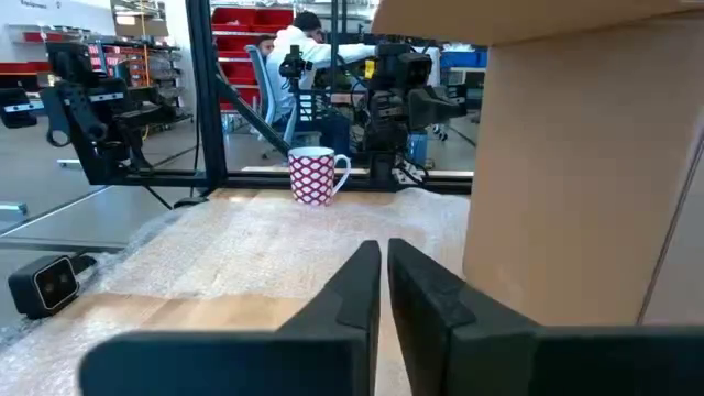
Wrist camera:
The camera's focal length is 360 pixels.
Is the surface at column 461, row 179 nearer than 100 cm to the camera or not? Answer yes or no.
Yes.

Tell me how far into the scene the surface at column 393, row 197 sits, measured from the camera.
About 72.2 cm.

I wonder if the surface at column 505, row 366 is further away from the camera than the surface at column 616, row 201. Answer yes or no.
No.

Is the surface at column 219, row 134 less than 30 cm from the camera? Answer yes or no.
No.

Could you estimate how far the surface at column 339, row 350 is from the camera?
About 3.4 cm.

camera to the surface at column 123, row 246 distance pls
About 50.8 cm.

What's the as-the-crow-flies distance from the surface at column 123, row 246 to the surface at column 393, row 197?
About 46.9 cm.

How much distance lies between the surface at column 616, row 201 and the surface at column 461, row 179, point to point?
About 57.8 cm.

